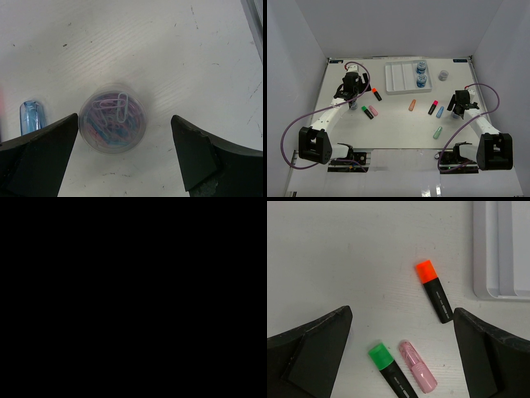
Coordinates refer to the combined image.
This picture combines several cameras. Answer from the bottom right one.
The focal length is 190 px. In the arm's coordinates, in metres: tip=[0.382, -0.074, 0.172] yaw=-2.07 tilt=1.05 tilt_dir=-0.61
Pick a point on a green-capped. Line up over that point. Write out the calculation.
Green-capped: at (392, 372)
Going straight down, the gripper lands at: (388, 315)
Offset right in the picture ≈ 0.007 m
Offset up in the picture ≈ -0.084 m
Picture right, in the arm's axes = (cos(yaw), sin(yaw)) = (cos(-2.07), sin(-2.07)) = (-0.479, -0.878)
Picture up, in the arm's axes = (-sin(yaw), cos(yaw)) = (0.878, -0.479)
Move = offset right * picture right + offset up * picture up = 0.007 * (-0.479, -0.878) + (-0.084) * (0.878, -0.479) = (-0.077, 0.034) m
Goal = tip + move = (0.382, -0.074) + (-0.077, 0.034) = (0.305, -0.040) m
Distance to move = sqrt((-0.077)^2 + 0.034^2) = 0.084 m
Already lined up (within 0.02 m)? 0.084 >= 0.02, so no
